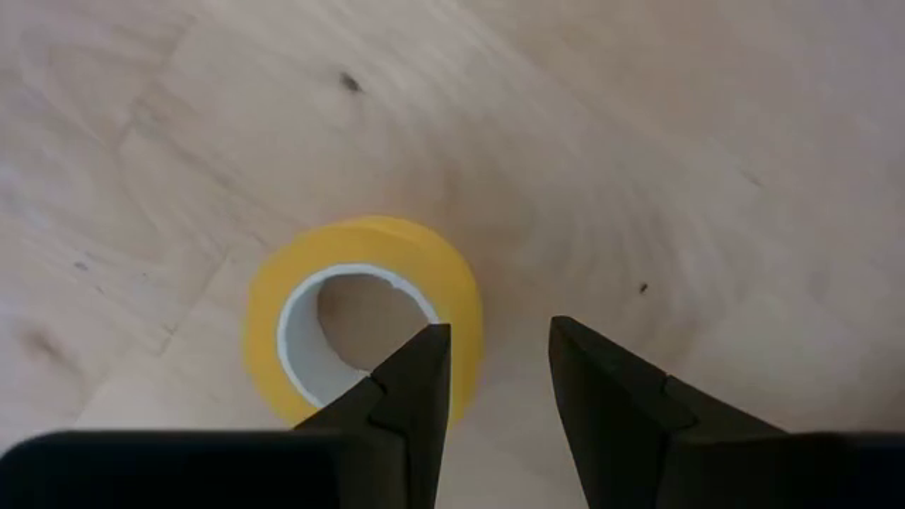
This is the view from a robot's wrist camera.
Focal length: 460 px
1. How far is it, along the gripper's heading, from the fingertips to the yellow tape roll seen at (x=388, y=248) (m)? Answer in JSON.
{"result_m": 0.014}
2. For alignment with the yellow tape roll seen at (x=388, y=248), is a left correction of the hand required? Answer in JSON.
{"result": true}
